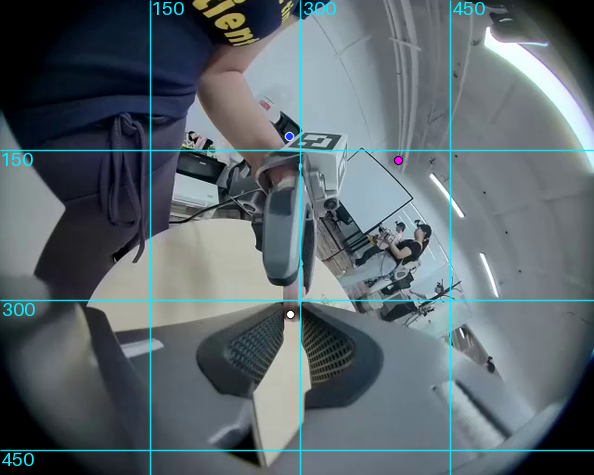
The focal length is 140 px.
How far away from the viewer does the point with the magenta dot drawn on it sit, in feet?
10.0 ft from the camera.
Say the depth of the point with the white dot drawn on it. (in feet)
The camera is 0.3 ft from the point with the white dot drawn on it.
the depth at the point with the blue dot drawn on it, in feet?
Around 2.9 ft.
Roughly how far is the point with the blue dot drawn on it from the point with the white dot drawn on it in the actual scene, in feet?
They're about 3.6 ft apart.
